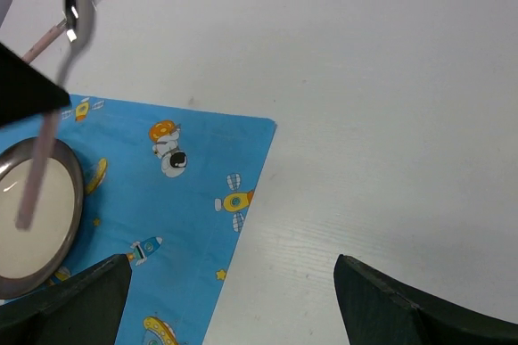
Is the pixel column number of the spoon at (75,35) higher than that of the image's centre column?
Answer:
no
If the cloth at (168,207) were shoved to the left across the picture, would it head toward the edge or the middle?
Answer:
the edge
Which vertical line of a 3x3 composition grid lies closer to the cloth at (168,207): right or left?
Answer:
left
